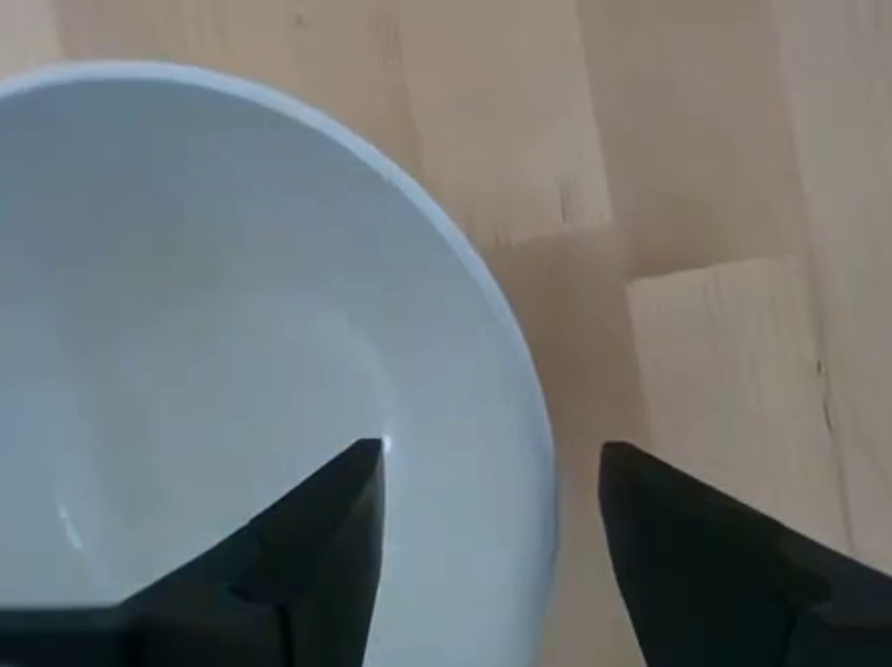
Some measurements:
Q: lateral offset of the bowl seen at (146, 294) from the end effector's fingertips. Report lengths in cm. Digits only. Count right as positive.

-7.7

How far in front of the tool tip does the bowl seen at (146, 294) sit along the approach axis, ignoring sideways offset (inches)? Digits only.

1.8

